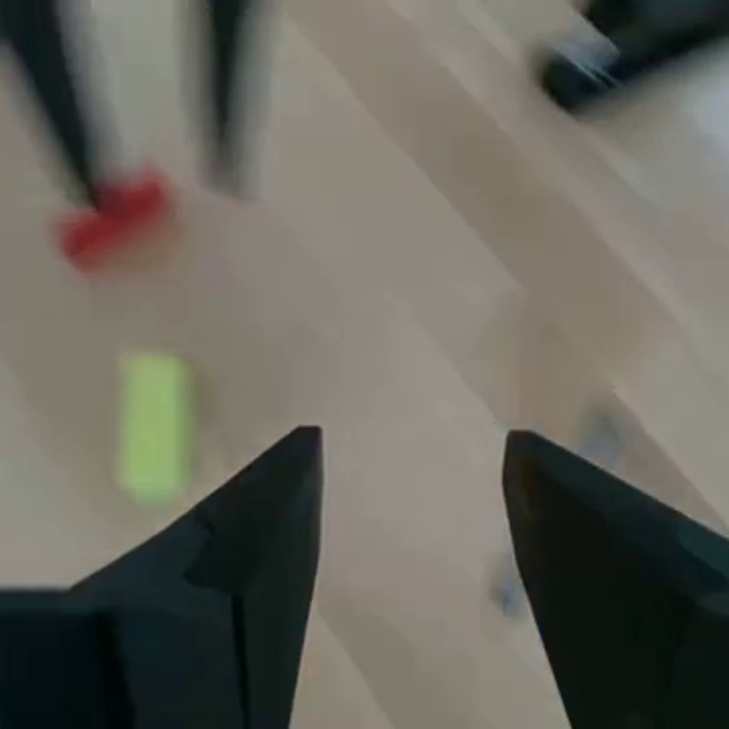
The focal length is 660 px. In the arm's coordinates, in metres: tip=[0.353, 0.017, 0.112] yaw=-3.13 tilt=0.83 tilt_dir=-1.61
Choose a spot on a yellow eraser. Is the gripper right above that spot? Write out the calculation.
Yellow eraser: pixel (154, 464)
Where the gripper would land: (358, 584)
Error right in the picture ≈ -0.071 m
Error up in the picture ≈ 0.038 m
Picture right, in the arm's axes = (cos(yaw), sin(yaw)) = (cos(-3.13), sin(-3.13)) = (-1.000, -0.012)
Picture up, in the arm's axes = (-sin(yaw), cos(yaw)) = (0.012, -1.000)
Move = error right × picture right + error up × picture up = -0.071 × (-1.000, -0.012) + 0.038 × (0.012, -1.000) = (0.071, -0.037) m
Target = tip + move = (0.353, 0.017) + (0.071, -0.037) = (0.424, -0.020) m
Length of the move = √(0.071² + (-0.037)²) = 0.080 m
Lined up (within 0.02 m)? 0.080 ≥ 0.02, so no
